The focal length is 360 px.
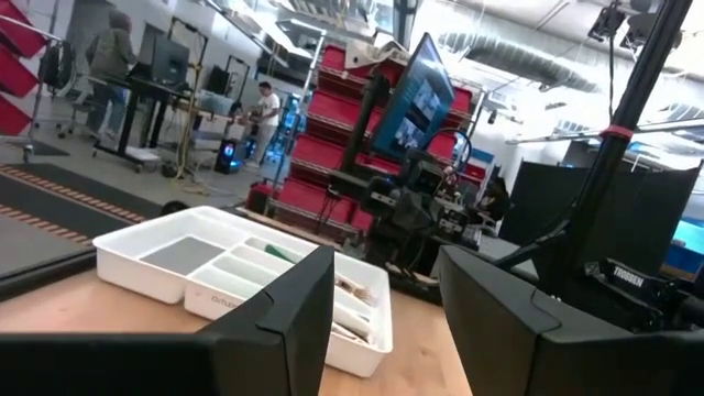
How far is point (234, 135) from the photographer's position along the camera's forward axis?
5326mm

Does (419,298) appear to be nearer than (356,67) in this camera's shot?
Yes

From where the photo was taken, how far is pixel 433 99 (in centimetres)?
152.9

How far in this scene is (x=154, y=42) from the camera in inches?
144.83

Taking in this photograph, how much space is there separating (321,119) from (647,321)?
2180 mm

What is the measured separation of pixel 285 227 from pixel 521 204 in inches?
157.46

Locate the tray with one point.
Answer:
(144, 270)

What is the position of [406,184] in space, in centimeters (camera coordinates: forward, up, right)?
(65.2, 3.2, 9.4)

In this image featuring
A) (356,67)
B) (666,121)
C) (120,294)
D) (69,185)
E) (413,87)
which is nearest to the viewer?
(120,294)

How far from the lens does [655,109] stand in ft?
12.999

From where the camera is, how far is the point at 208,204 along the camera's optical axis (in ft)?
11.928

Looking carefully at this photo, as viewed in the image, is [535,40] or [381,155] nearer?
[381,155]

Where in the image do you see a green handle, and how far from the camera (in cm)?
(273, 250), 64.1 cm

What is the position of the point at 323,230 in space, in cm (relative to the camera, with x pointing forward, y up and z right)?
(274.9, -22.0, -23.8)

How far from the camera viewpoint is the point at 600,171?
0.702 m

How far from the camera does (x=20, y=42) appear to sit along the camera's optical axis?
9.046ft

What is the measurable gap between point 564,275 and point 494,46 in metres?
4.148

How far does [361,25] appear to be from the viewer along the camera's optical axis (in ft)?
15.989

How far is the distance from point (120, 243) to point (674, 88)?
5282 mm
